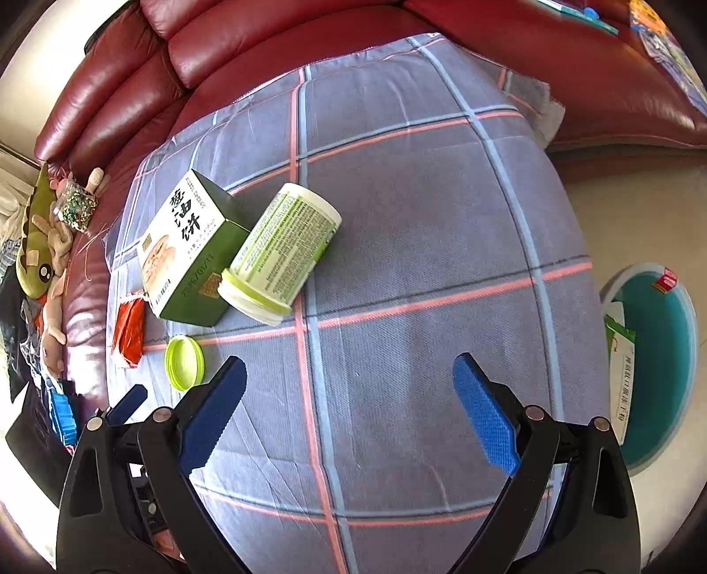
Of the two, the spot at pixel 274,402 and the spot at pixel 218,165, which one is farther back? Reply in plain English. The more distant is the spot at pixel 218,165.
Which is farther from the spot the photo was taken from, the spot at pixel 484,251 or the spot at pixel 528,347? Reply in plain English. The spot at pixel 484,251 lies farther out.
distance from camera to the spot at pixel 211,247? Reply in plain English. Its depth is about 16.9 cm.
